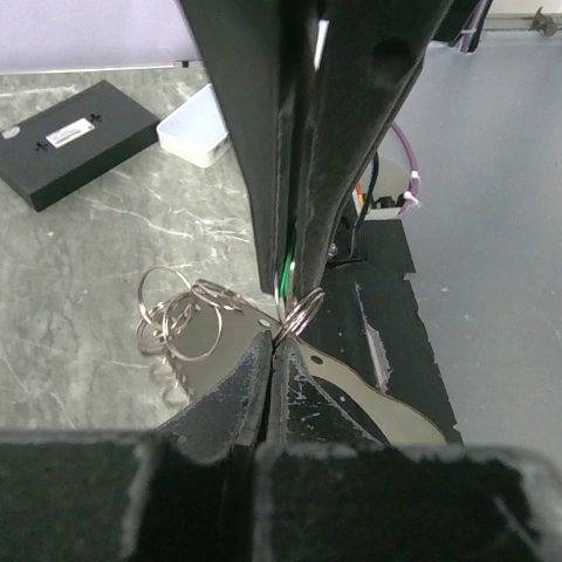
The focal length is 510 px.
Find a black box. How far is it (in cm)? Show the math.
Location: (60, 149)
Edges: (4, 180), (134, 102)
Span in pixels = √((134 − 4)² + (180 − 102)²) = 152 px
Real span ≈ 15.9 cm
Distance = focal length × real span ÷ span in pixels = 510 × 15.9 ÷ 152 = 53.3 cm
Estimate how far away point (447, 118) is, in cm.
60.9
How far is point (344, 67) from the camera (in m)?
0.088
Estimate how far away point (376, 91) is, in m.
0.091
